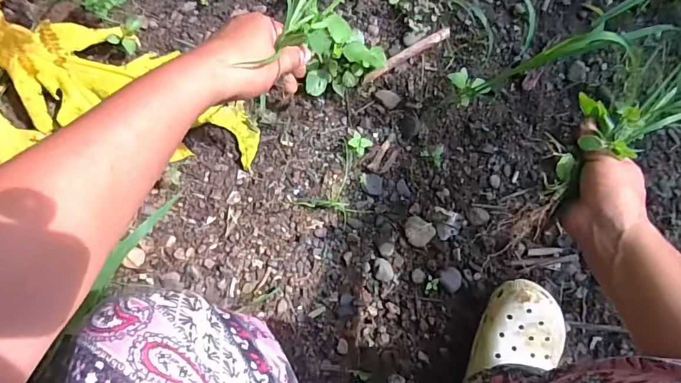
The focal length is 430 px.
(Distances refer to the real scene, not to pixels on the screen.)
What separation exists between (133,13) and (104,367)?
52.6 cm

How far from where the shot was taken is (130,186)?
0.255m

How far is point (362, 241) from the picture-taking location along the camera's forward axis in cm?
61.0

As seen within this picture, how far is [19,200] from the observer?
19.7 centimetres

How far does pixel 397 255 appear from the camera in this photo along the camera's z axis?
61.2 cm

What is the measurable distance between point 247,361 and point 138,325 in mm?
74

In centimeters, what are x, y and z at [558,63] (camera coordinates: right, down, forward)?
(33.9, -20.0, 67.4)

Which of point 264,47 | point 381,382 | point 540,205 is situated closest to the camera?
point 264,47

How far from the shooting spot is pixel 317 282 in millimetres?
590

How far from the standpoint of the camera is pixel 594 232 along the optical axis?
367 mm

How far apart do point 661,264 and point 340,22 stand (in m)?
0.416

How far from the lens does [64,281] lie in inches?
8.44

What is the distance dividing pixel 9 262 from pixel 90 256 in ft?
0.144

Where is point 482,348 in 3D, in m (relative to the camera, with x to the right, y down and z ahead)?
(0.180, 0.199, 0.548)

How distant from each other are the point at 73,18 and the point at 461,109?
0.575 meters

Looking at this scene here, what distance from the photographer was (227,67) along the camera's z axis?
1.011 ft

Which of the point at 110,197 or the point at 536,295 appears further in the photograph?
the point at 536,295

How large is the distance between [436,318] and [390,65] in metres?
0.361

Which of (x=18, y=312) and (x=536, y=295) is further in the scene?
(x=536, y=295)

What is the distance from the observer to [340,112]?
61.6cm

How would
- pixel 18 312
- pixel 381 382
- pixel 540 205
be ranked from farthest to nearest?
pixel 381 382, pixel 540 205, pixel 18 312

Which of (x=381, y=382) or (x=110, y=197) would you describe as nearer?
(x=110, y=197)

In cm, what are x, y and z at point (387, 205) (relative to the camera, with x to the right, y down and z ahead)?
(6.7, 2.0, 62.0)
